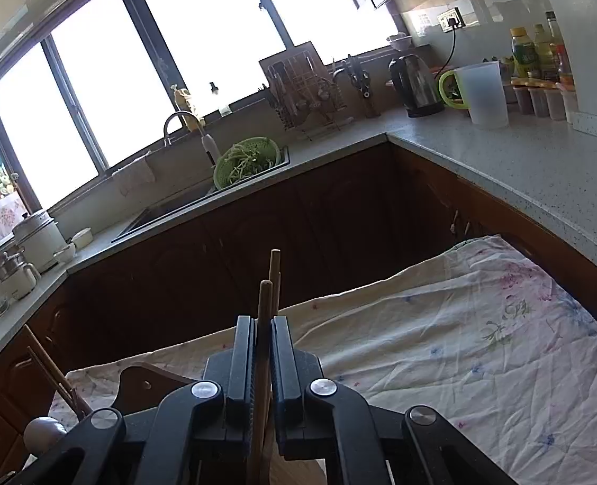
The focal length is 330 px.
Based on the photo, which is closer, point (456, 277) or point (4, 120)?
point (456, 277)

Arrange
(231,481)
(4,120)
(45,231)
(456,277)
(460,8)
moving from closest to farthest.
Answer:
1. (231,481)
2. (456,277)
3. (460,8)
4. (45,231)
5. (4,120)

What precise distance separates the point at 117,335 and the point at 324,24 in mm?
1903

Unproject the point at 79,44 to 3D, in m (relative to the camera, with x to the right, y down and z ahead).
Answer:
(-1.298, -1.235, 1.384)

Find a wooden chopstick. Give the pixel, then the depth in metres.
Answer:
[264,318], 0.117 metres

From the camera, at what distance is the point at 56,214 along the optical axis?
163.7 cm

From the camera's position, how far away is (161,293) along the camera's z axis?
4.054ft

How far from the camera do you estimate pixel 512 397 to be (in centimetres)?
22.2

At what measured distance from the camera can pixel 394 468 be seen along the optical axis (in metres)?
0.064

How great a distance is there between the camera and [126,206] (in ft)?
5.311

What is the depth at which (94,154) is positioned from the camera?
1664 millimetres

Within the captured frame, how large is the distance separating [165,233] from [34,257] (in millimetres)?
877

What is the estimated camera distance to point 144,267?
1.181 m

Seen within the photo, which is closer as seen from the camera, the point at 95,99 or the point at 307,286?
the point at 307,286

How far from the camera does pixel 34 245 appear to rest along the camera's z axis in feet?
4.176

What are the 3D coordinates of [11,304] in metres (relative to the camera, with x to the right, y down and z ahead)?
(-1.295, 0.295, 1.042)

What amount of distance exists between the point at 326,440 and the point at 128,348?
5.196ft

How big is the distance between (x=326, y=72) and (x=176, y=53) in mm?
866
